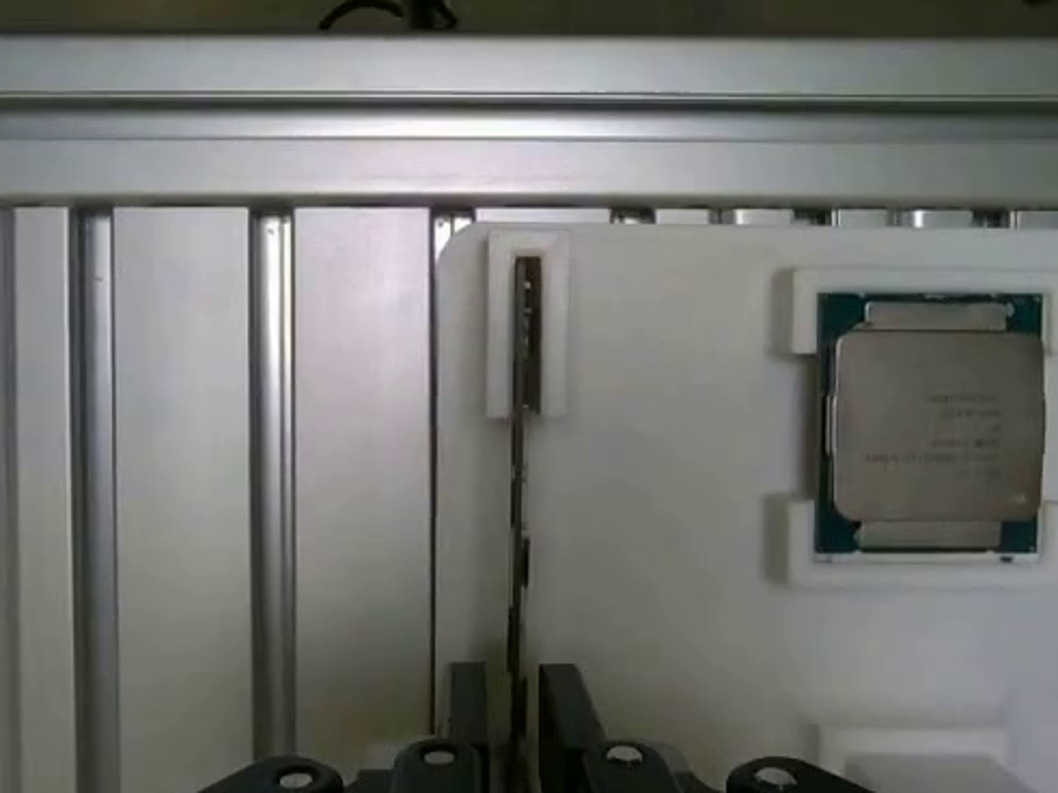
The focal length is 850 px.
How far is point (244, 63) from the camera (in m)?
0.186
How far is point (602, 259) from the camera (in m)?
0.181
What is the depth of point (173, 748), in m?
0.185
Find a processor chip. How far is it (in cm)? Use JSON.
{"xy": [934, 378], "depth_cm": 16.6}
